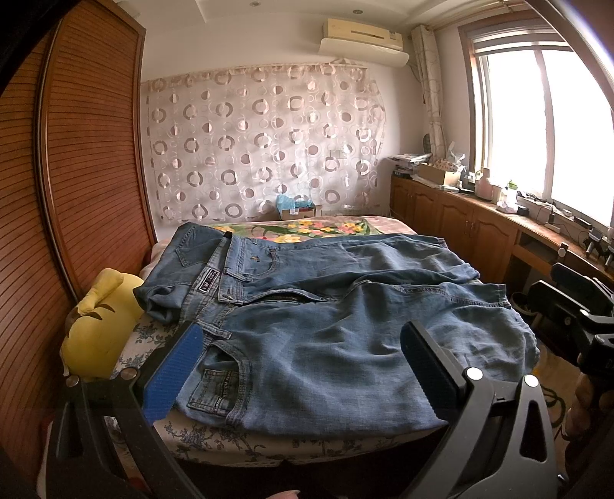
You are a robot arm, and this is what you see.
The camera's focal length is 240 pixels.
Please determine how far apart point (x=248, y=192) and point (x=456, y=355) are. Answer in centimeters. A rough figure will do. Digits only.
210
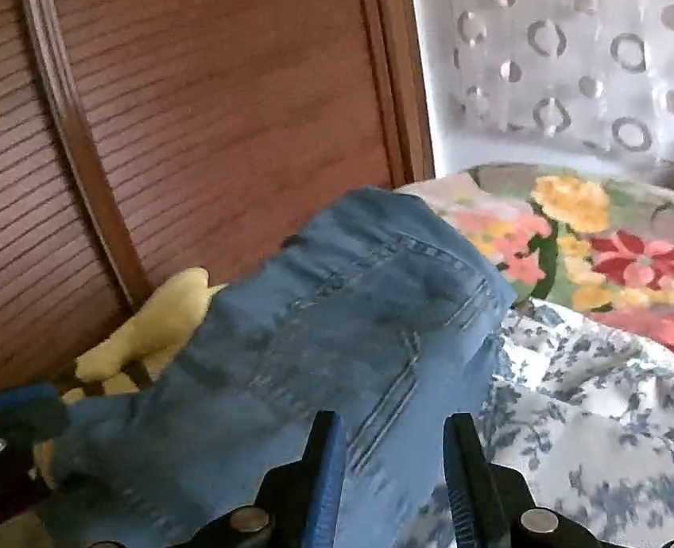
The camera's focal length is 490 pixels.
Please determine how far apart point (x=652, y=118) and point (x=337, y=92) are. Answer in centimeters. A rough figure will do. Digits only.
125
